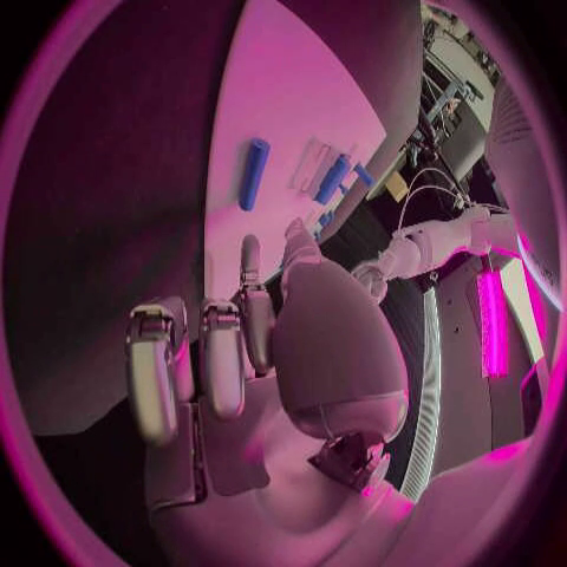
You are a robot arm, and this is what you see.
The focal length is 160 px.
At what distance from the camera does the spot at <199, 281> appear?
Answer:
7.1 in
Could you work out the distance between the spot at <282, 223> and the spot at <157, 191>?
Answer:
7.2 in
Please report the distance between the lens and the spot at <157, 191>.
Answer:
3.0 in
Looking at this photo, what's the depth of the spot at <352, 128>?
Answer:
6.3 in
Camera distance of the spot at <142, 248>?
Answer:
3.6 in
